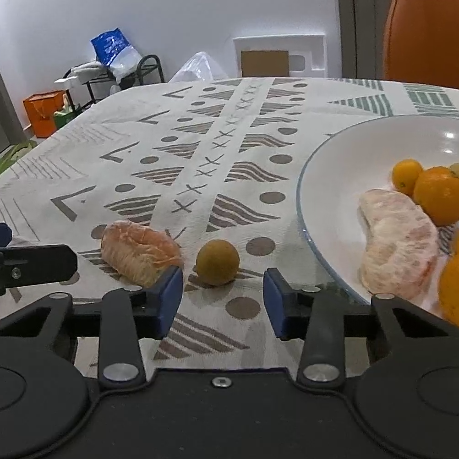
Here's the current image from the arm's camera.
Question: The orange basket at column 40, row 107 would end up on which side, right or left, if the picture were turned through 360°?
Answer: left

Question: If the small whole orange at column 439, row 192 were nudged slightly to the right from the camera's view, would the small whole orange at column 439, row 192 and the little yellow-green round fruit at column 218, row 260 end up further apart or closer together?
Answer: further apart

